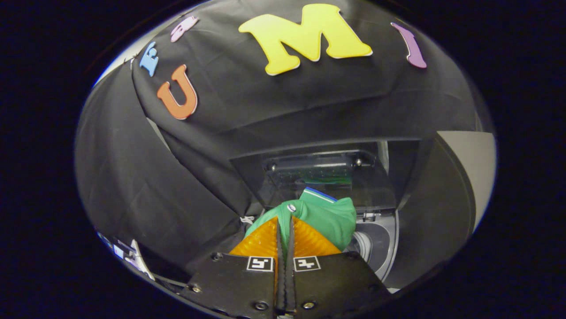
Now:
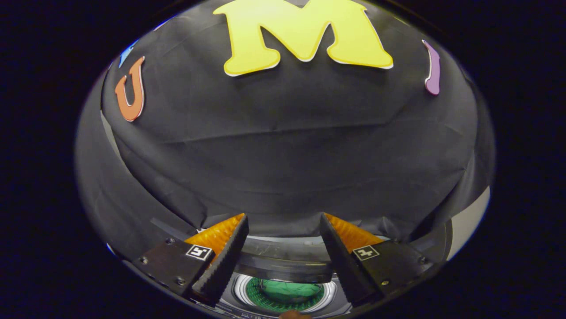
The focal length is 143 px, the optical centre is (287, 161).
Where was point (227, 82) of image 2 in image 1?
[269, 79]
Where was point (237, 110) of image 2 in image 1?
[278, 98]
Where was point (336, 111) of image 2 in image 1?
[346, 90]
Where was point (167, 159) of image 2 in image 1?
[218, 146]
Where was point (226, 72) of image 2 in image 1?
[268, 73]
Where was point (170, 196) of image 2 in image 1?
[217, 184]
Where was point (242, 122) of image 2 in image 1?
[283, 106]
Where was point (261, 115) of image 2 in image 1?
[295, 99]
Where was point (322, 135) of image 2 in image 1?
[341, 109]
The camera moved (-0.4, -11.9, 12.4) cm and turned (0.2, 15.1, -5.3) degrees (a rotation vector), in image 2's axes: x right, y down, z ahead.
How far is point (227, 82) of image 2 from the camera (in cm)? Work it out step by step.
Match in image 1: (269, 79)
Lens distortion: too large to triangulate
Estimated depth ≈ 25.8 cm
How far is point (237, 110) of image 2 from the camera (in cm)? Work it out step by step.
Match in image 1: (278, 98)
Lens distortion: too large to triangulate
Estimated depth ≈ 31.3 cm
